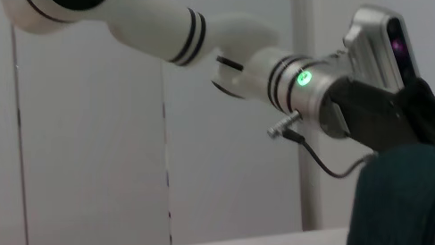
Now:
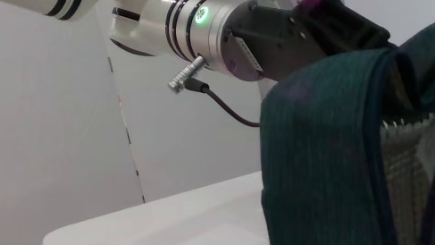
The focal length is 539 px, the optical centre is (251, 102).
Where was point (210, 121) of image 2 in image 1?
[246, 175]
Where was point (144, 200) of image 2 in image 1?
[172, 242]
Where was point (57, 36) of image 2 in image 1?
[120, 75]
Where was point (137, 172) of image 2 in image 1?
[169, 213]
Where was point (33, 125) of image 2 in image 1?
[82, 155]
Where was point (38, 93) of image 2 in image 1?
[93, 125]
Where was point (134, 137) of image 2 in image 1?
[172, 179]
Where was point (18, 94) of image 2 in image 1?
[74, 123]
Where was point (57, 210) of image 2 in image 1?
[89, 239]
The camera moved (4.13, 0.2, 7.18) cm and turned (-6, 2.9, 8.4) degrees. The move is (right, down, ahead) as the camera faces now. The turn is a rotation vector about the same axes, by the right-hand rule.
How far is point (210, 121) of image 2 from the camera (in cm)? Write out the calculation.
Same point in image 1: (246, 175)
Lens distortion: small
Corrected for the turn = (246, 175) rotated by (6, -2.9, -8.4) degrees = (225, 120)
Disparity in x = 225 − 210 = 15 px
Pixels from centre = 225 − 251 = -26 px
Depth = (focal length × move right − pixels from centre × move ahead) / disparity = (539 × 4.13 − (-26) × 7.18) / 15 = (2226.07 − (-186.68)) / 15 = 2412.75 / 15 = 160.8 cm
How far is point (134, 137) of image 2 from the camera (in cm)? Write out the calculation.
Same point in image 1: (172, 179)
Lens distortion: small
Corrected for the turn = (172, 179) rotated by (6, -2.9, -8.4) degrees = (153, 135)
Disparity in x = 153 − 134 = 19 px
Pixels from centre = 153 − 251 = -98 px
Depth = (focal length × move right − pixels from centre × move ahead) / disparity = (539 × 4.13 − (-98) × 7.18) / 19 = (2226.07 − (-703.64)) / 19 = 2929.71 / 19 = 154.2 cm
